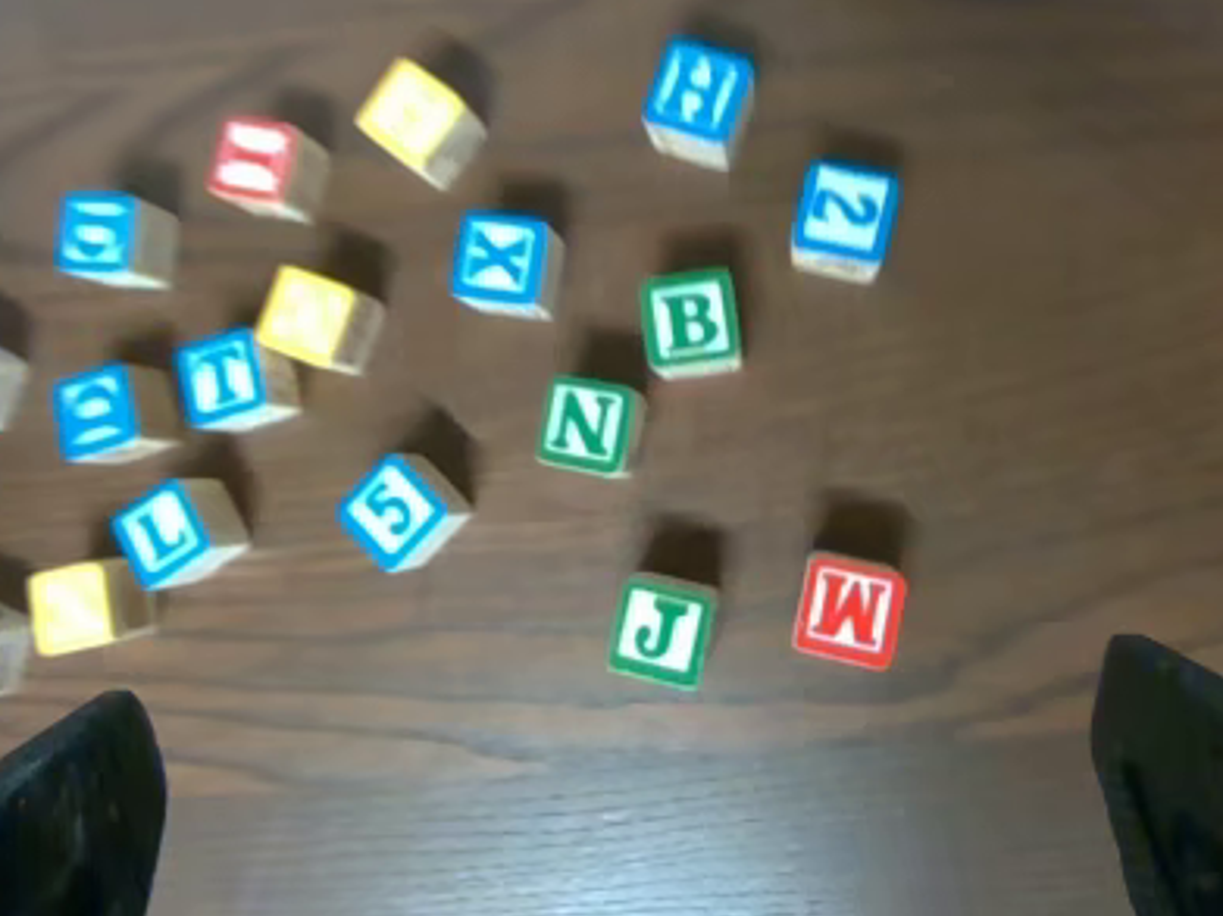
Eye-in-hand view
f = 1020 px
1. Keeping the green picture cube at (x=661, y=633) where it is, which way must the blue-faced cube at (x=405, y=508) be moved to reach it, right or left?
Right
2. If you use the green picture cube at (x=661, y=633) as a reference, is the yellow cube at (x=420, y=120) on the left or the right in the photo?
Left
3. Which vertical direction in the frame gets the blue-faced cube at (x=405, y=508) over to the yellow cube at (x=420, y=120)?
Up
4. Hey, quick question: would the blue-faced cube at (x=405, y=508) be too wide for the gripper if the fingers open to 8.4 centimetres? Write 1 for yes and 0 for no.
0
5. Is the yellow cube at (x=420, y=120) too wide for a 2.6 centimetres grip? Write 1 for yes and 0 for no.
1
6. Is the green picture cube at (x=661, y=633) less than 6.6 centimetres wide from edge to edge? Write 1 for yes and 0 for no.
1
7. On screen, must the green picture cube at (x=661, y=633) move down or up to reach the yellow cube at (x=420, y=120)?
Up
